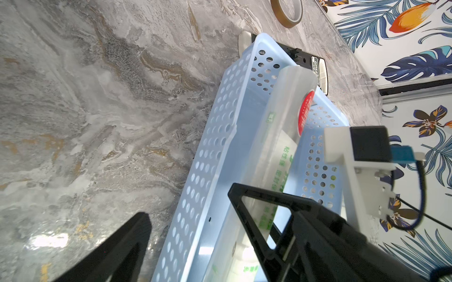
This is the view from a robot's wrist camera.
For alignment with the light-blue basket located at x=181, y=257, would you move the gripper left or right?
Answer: I'm going with left.
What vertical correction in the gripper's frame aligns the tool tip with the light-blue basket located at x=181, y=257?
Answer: The gripper should go 6.8 cm down.
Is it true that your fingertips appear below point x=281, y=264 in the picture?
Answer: No.
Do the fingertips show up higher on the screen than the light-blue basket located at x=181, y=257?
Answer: Yes.
